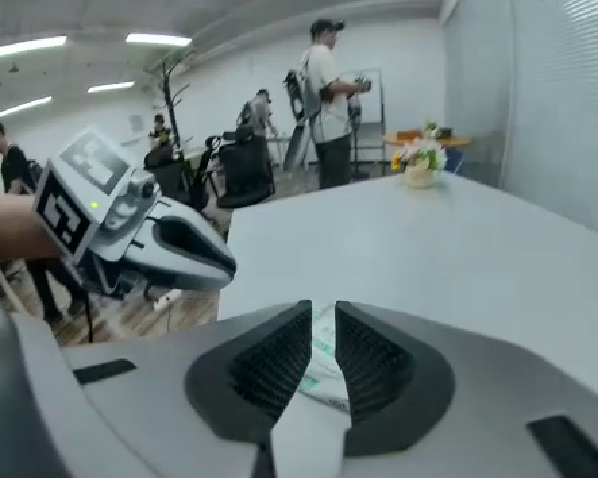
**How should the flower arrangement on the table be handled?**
It should be lifted gently by its container and kept upright, so that the flowers are not crushed.

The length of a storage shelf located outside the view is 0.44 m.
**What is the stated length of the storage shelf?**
The stated length of the storage shelf is 0.44 m.

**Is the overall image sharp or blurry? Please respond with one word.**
Blurry

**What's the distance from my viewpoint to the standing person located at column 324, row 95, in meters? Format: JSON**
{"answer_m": 1.32}

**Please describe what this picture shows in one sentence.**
The picture shows a gripper's dark jaws in the foreground near a long white table, with a second gripper bearing black-and-white markers at the left and several people in an office-like room behind.

